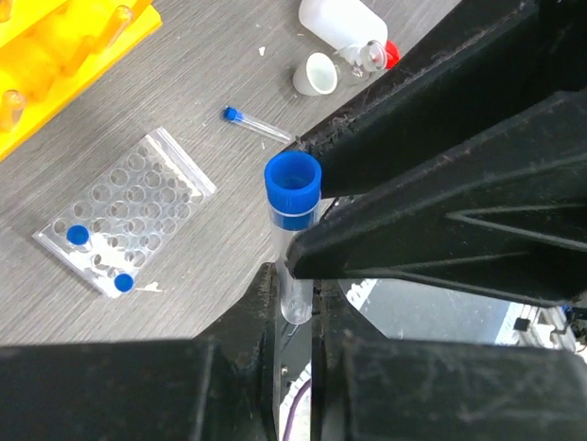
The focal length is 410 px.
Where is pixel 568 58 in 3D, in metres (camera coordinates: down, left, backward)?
(-0.043, -0.072, -0.106)

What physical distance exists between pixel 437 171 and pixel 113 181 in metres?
0.33

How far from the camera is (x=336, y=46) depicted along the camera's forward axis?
50.5 cm

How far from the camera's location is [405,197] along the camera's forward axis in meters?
0.09

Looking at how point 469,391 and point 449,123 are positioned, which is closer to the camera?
point 469,391

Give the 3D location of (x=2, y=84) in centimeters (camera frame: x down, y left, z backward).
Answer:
(-10.0, 21.4, -30.2)

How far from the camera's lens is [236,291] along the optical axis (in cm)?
43.5

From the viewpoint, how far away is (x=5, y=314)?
312 mm

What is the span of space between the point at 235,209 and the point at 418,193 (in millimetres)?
362

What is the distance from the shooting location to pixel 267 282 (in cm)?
12.4

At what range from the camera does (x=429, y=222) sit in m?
0.09

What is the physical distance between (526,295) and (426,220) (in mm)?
47

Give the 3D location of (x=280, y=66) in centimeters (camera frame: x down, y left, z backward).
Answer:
(-17.7, 1.5, -47.4)

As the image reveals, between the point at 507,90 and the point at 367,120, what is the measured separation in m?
0.04

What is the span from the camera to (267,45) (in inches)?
18.23

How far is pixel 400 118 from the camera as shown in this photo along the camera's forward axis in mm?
102

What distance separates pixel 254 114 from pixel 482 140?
39.2 centimetres

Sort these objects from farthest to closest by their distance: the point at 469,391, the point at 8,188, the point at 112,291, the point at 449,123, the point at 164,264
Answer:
the point at 164,264
the point at 112,291
the point at 8,188
the point at 449,123
the point at 469,391

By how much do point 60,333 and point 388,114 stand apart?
339mm

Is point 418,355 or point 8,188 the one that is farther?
point 8,188

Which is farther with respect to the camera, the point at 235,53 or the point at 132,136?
the point at 235,53

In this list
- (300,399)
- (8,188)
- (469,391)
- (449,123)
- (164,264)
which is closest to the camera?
(469,391)

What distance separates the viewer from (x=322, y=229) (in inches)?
3.58
